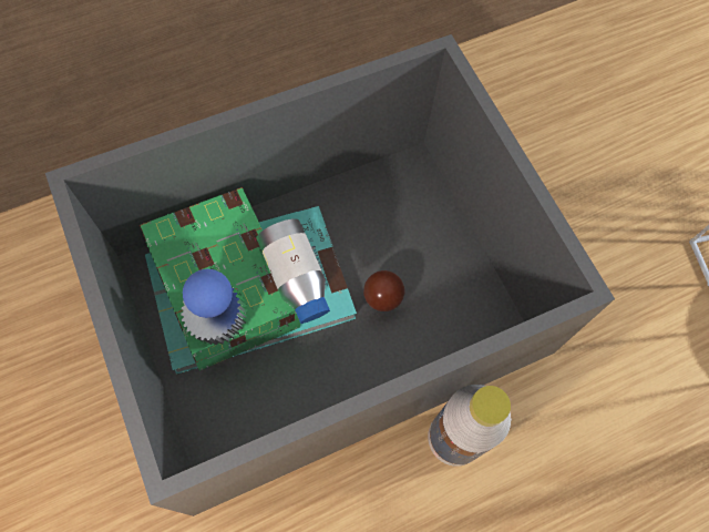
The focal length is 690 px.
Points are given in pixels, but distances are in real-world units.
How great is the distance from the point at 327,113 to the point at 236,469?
1.147ft

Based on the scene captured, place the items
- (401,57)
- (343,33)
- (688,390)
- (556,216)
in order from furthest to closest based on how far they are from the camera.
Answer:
(343,33), (688,390), (401,57), (556,216)

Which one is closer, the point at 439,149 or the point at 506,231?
the point at 506,231

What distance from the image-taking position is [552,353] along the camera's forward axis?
721mm

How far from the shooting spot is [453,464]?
2.219 feet

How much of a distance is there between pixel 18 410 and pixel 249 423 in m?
0.232

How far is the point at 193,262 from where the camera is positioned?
2.201 ft

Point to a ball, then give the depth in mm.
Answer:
(207, 293), 585 mm

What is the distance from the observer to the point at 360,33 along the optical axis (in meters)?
1.704

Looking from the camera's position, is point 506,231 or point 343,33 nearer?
point 506,231

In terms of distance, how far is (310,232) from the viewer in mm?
753

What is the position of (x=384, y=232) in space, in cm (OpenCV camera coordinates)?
(3.4, -3.8, 77.6)

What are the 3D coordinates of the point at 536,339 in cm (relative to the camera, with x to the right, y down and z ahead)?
(15.6, 6.3, 58.9)

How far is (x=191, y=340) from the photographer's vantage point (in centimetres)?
63.8

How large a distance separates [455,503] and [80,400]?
1.273ft

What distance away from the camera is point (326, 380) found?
709mm

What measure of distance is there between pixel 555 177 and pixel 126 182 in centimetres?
48.2

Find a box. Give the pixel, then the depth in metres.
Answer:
(228, 252), 0.678 metres

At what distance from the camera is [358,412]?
531 mm

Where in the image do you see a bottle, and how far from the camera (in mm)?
(295, 268), 628 mm
